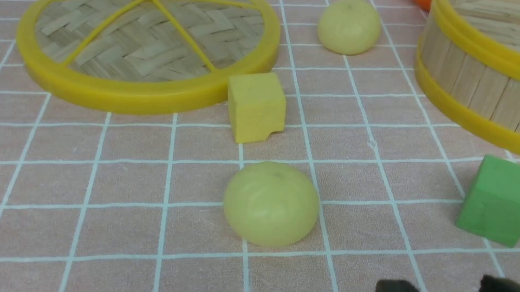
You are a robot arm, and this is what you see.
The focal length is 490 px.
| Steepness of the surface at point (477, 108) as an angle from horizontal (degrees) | 87° |
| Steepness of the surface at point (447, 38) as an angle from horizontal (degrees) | 88° |
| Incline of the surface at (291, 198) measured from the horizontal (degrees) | 14° |
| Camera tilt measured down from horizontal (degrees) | 40° |
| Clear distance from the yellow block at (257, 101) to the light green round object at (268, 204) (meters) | 0.060 metres |
